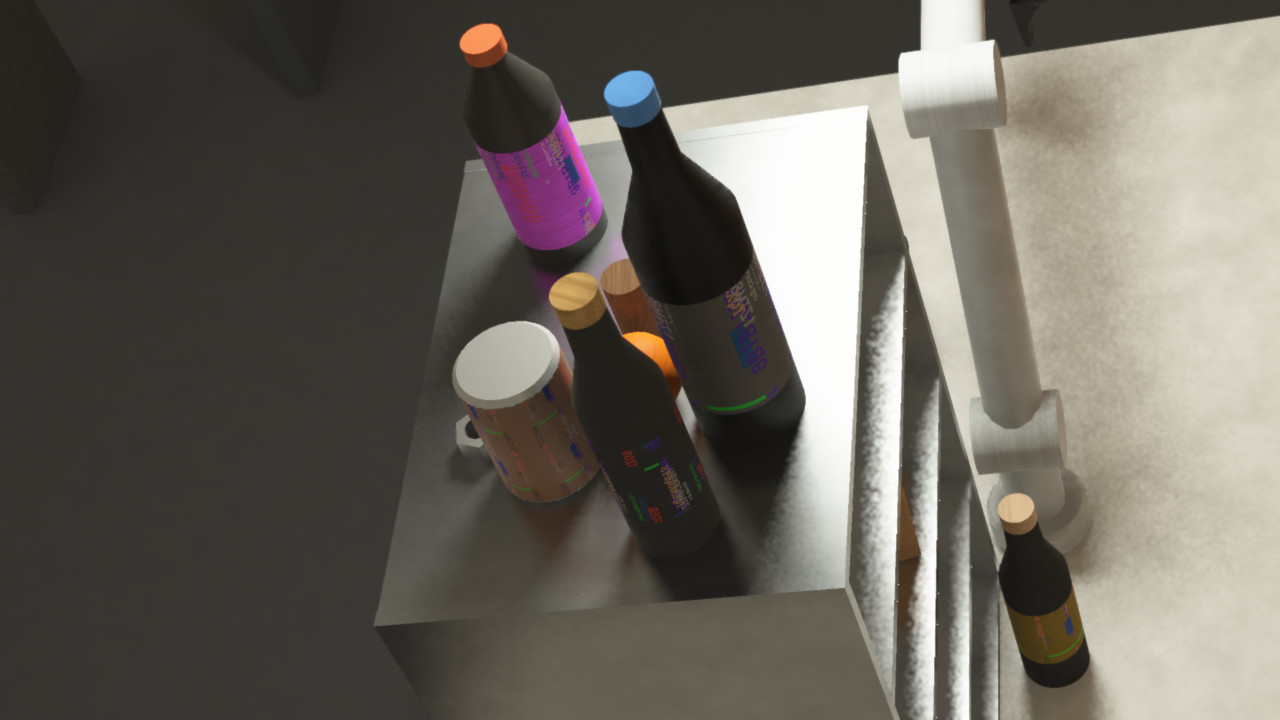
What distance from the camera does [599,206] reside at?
1738mm

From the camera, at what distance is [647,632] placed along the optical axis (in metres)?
1.541

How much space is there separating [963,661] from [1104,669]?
0.678 feet

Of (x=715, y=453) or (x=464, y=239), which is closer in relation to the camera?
(x=715, y=453)

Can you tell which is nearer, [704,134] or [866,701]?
[866,701]

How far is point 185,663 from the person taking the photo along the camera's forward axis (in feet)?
11.060

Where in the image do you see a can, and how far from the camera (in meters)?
(525, 410), 1.520 meters

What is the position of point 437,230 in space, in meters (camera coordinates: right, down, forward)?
(-0.328, -0.210, 3.816)

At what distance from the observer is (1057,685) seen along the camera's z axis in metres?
2.094

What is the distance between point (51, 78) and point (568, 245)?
2.741m

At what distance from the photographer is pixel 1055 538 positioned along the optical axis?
85.17 inches

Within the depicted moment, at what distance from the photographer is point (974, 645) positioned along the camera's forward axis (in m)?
2.136

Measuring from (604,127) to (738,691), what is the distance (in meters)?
1.270

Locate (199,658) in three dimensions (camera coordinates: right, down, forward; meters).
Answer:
(-0.631, 0.427, 3.370)

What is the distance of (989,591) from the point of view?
7.118 feet

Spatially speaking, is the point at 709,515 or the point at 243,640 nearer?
the point at 709,515

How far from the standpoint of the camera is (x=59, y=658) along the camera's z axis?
11.301 ft

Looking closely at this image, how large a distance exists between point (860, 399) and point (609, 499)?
275mm
